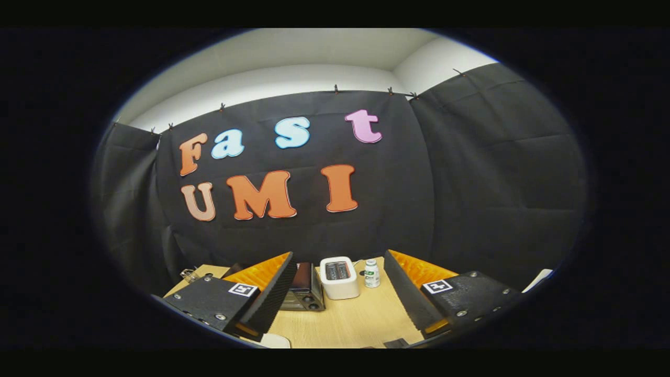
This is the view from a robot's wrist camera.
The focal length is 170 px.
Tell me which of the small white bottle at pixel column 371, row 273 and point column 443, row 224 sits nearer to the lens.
the small white bottle at pixel column 371, row 273

